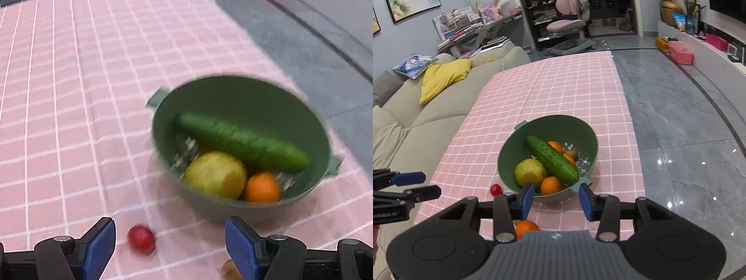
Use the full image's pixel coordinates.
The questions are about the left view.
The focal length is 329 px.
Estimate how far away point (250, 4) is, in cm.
171.5
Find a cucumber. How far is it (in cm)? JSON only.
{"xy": [239, 141], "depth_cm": 34.6}
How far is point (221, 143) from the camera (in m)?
0.352
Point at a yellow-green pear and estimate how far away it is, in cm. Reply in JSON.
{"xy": [215, 174], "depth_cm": 32.5}
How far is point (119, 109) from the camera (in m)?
0.475
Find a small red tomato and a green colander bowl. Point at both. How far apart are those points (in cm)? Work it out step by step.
Small red tomato: at (142, 238), depth ≈ 31.6 cm
Green colander bowl: at (314, 116), depth ≈ 35.8 cm
Difference in the image plane ≈ 23.3 cm
Depth difference = 35.8 - 31.6 = 4.2 cm
Straight-line distance = √(difference in the image plane² + depth difference²) = √(23.3² + 4.2²) = 23.7 cm
